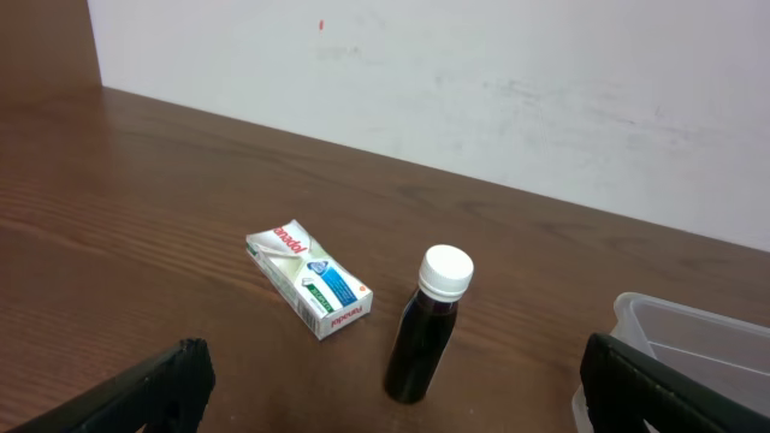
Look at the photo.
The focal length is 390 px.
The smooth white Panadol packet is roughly 4.9 centimetres across.
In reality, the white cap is 2.8 centimetres wide.
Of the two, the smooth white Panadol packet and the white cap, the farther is the smooth white Panadol packet.
